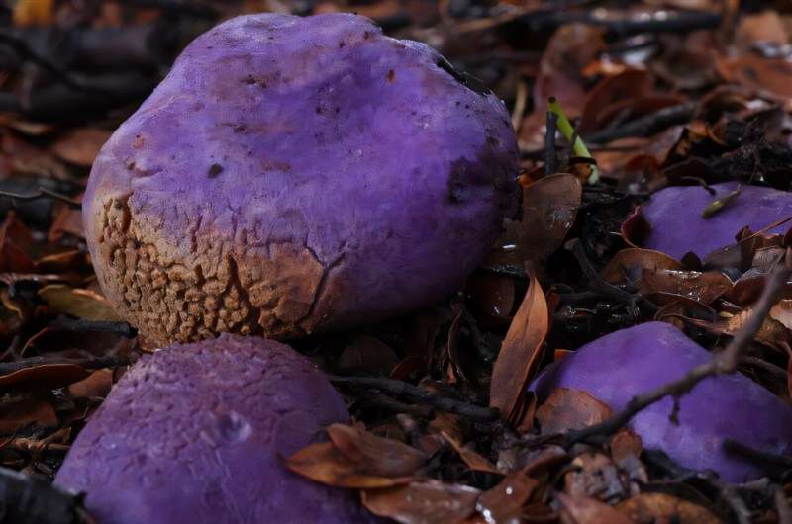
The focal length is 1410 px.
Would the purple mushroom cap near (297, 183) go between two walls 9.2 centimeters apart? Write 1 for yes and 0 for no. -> 1
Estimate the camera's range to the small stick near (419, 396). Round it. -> About 15 centimeters
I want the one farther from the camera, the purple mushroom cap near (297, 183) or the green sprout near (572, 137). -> The green sprout
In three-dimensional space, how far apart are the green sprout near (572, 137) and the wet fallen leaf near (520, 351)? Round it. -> About 4 centimeters
